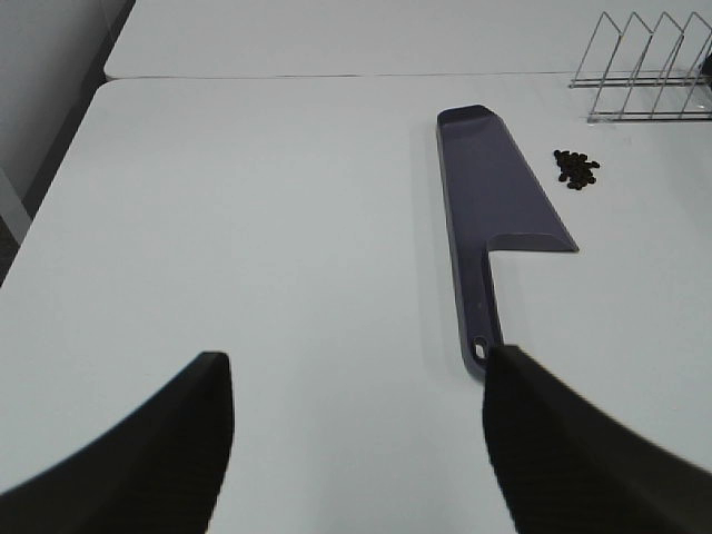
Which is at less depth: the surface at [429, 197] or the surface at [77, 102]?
The surface at [429, 197]

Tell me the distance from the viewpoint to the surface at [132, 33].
27.1in

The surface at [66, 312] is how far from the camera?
16.3in

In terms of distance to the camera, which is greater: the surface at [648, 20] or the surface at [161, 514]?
The surface at [648, 20]

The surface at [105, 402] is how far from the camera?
14.4in

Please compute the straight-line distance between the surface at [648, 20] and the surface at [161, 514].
32.4in

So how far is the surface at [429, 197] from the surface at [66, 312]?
12.2in

